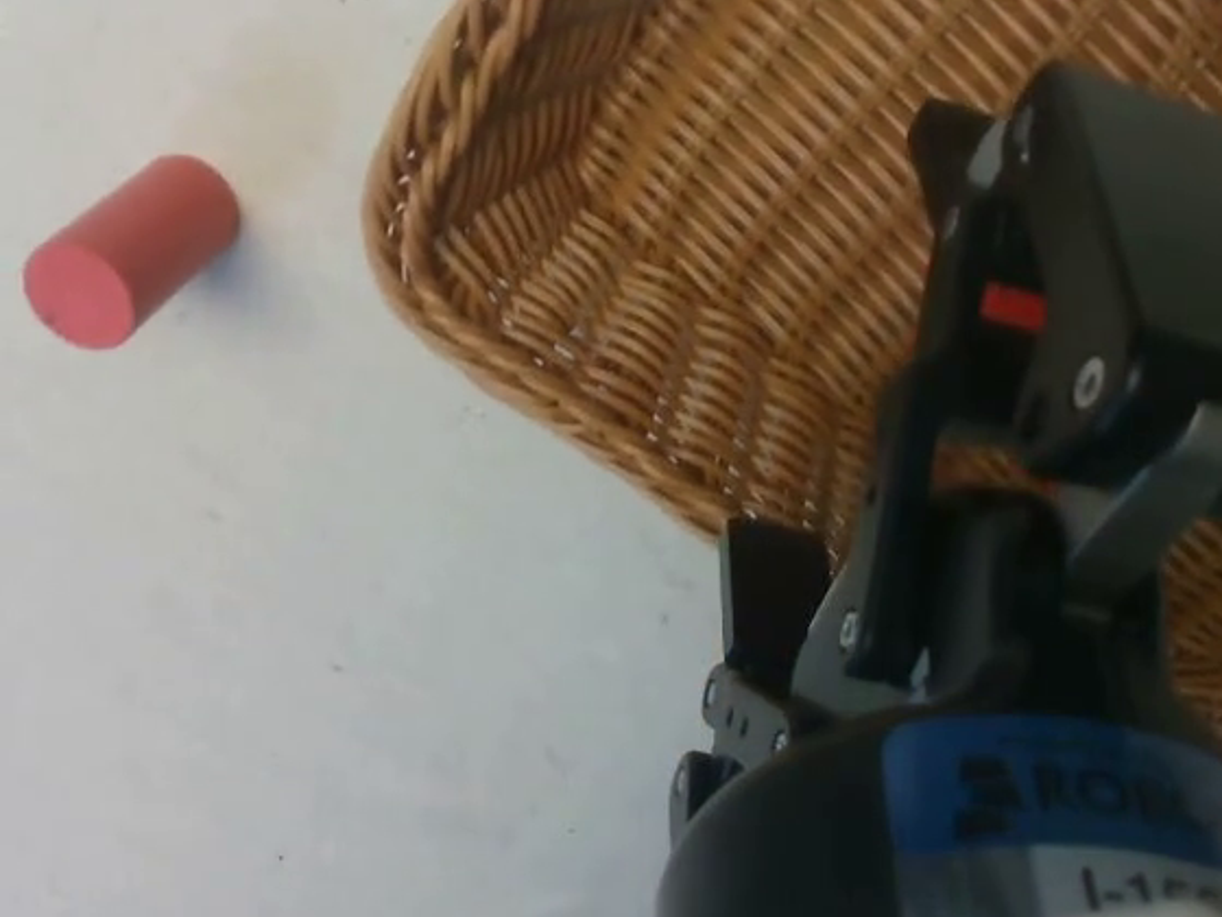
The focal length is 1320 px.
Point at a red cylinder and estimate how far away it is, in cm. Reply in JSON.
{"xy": [134, 252], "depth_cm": 32.5}
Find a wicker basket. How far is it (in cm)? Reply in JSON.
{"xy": [657, 265], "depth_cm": 34.4}
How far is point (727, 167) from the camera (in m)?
0.327
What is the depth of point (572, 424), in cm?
31.7
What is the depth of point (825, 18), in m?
0.305
